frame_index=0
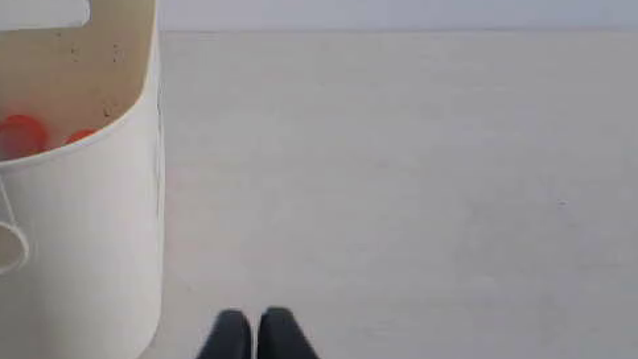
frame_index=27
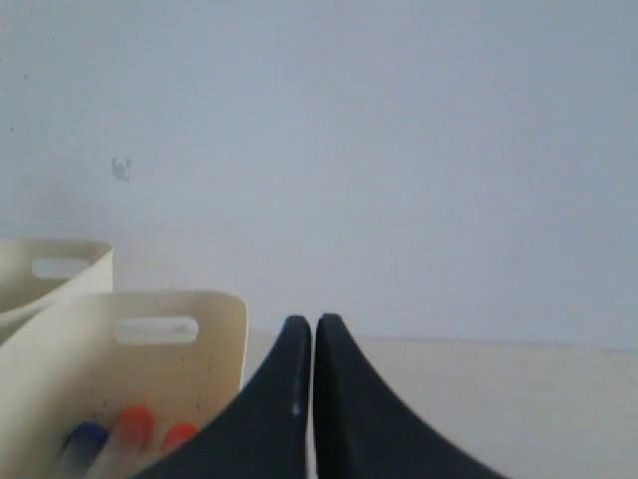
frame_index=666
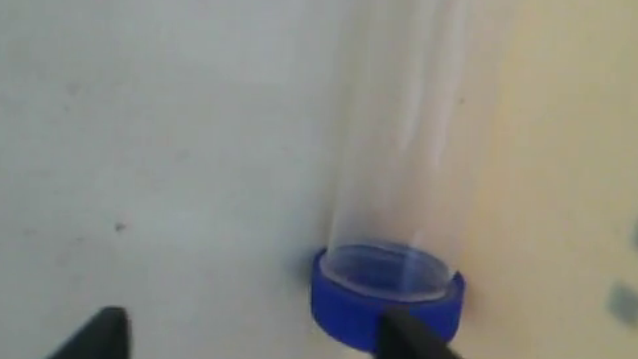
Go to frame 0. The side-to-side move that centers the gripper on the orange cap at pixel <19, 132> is 0.167 m to the left.
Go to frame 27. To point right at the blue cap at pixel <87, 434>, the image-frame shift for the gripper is down.
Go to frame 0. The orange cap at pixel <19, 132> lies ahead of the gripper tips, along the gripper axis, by 0.349 m.
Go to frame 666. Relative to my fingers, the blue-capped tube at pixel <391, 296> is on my right.
